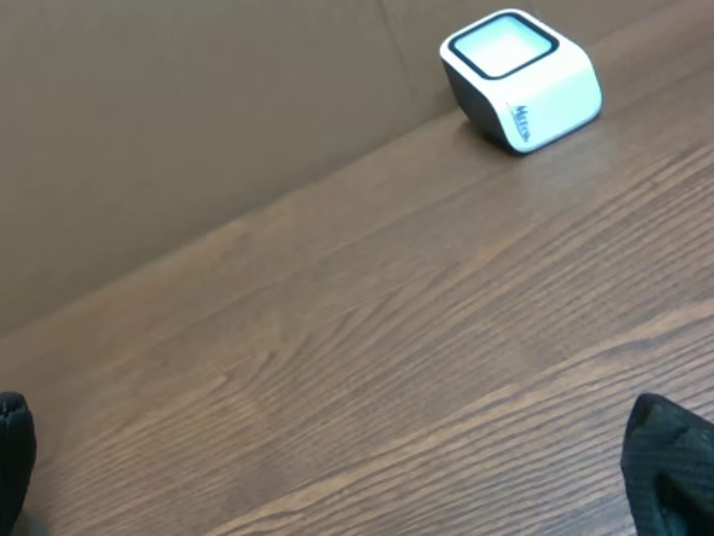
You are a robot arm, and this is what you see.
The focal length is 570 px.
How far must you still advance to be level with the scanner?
40 centimetres
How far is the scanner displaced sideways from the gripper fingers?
17 centimetres to the right
